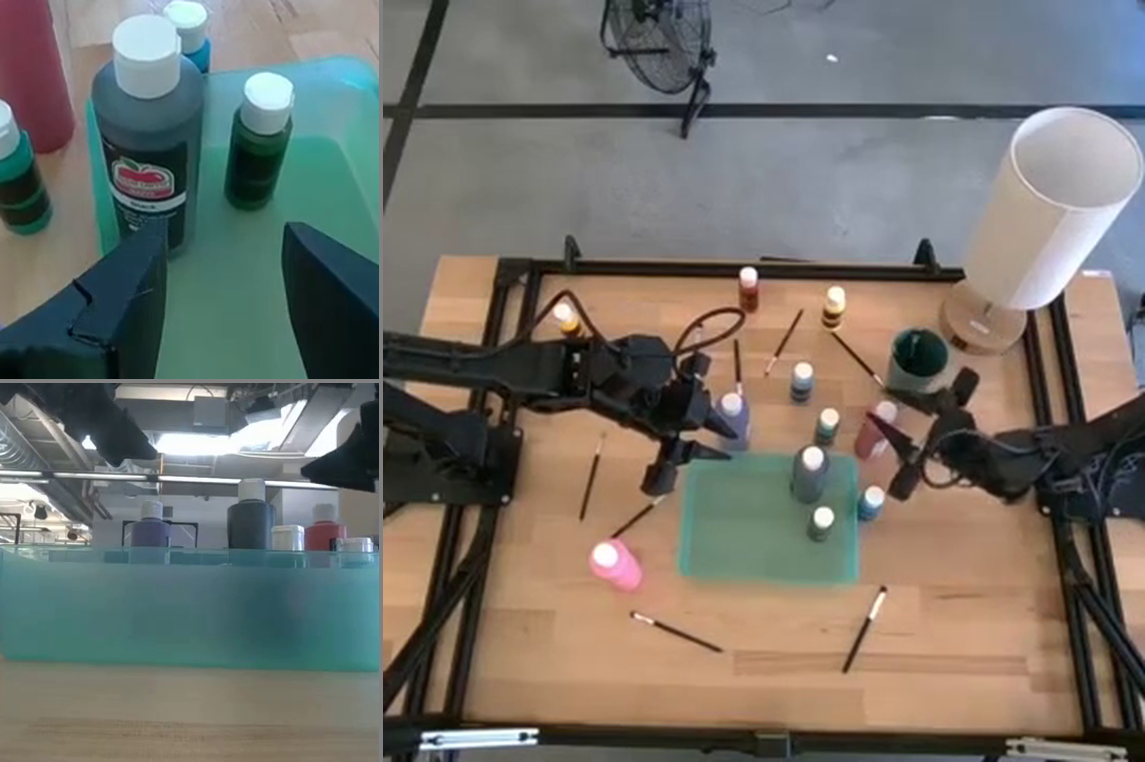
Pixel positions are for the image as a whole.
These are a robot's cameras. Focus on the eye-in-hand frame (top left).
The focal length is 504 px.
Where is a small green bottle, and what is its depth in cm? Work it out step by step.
Location: (260, 140)
Edges: (231, 135), (286, 148)
Size in pixels = sqrt((286 - 231)^2 + (148 - 135)^2) = 57 px
Actual size ≈ 3.2 cm
Distance = focal length * actual size / size in pixels = 504 * 3.2 / 57 = 28.3 cm
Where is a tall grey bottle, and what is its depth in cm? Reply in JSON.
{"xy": [146, 136], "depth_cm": 20.6}
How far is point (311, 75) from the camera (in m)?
0.33
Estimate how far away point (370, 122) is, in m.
0.38
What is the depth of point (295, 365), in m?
0.28
